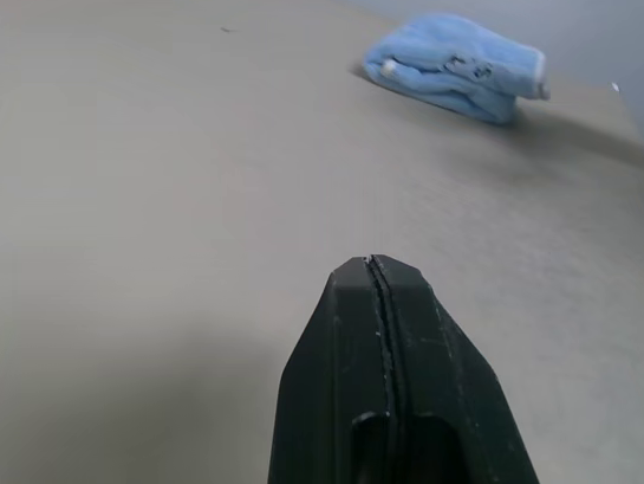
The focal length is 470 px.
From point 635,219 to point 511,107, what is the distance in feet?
0.483

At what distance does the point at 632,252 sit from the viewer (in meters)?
0.299

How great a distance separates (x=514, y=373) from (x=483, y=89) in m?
0.300

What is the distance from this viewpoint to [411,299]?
0.074m

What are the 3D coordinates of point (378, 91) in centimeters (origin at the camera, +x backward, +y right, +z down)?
(-44.1, 5.4, -14.3)

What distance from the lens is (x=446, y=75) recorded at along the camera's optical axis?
42.1 cm

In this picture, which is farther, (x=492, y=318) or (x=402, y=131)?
(x=402, y=131)

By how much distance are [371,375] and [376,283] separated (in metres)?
0.020

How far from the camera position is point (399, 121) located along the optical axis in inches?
15.37

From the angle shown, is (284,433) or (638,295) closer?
(284,433)

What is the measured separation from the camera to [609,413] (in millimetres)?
187

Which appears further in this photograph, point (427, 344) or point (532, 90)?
point (532, 90)

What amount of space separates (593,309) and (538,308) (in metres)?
0.036

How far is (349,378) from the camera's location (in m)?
0.062

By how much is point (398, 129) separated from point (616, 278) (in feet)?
0.622

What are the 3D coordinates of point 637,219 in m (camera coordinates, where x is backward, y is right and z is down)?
(-0.339, 0.233, -0.017)

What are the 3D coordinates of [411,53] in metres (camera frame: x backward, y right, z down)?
(-0.428, 0.083, -0.175)

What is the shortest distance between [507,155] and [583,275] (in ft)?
0.475

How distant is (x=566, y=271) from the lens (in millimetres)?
264

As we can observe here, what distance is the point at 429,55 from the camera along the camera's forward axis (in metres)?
0.422

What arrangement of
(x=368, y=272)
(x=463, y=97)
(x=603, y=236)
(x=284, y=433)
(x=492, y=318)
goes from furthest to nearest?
1. (x=463, y=97)
2. (x=603, y=236)
3. (x=492, y=318)
4. (x=368, y=272)
5. (x=284, y=433)

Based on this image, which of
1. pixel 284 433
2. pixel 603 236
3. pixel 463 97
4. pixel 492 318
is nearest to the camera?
pixel 284 433

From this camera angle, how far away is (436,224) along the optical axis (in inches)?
10.71
